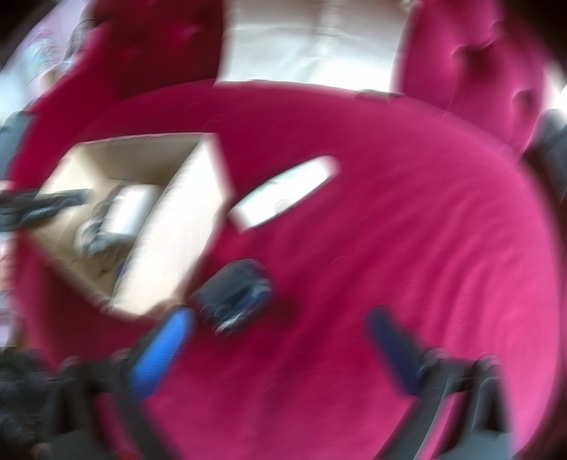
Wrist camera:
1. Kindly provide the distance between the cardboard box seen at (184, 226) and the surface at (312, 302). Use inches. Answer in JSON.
{"estimate_in": 3.8}
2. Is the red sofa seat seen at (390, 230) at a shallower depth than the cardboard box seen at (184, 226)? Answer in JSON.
{"estimate": false}
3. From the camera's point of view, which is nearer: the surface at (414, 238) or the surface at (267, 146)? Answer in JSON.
{"estimate": "surface at (414, 238)"}
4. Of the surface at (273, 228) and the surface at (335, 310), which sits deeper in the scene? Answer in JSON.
{"estimate": "surface at (273, 228)"}
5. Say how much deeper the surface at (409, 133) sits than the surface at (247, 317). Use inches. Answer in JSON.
{"estimate_in": 4.0}
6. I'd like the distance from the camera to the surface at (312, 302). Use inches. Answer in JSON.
{"estimate_in": 5.7}
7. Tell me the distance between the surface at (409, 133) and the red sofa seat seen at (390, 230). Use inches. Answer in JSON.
{"estimate_in": 6.5}
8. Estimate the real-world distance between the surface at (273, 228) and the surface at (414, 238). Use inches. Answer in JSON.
{"estimate_in": 4.7}
